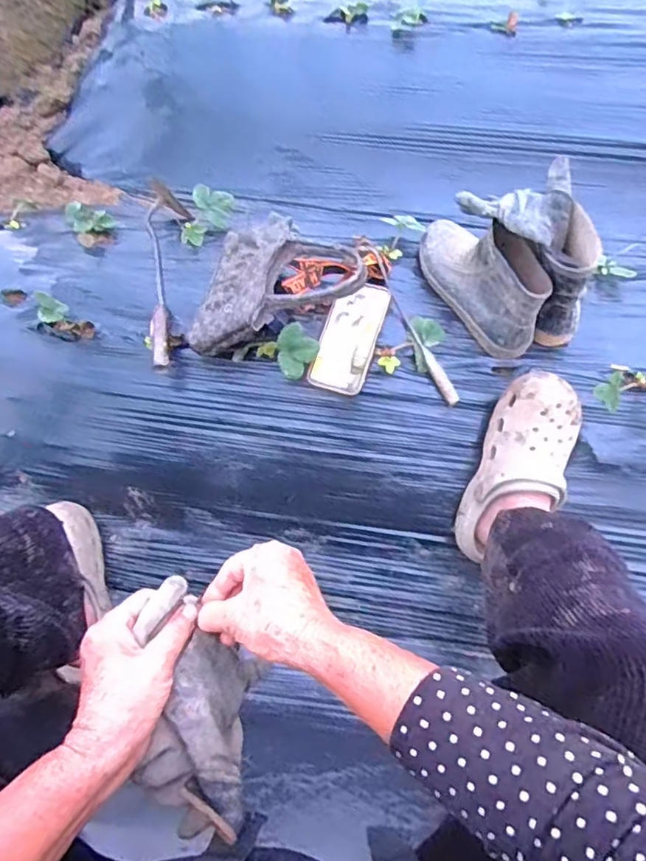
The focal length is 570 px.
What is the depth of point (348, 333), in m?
0.793
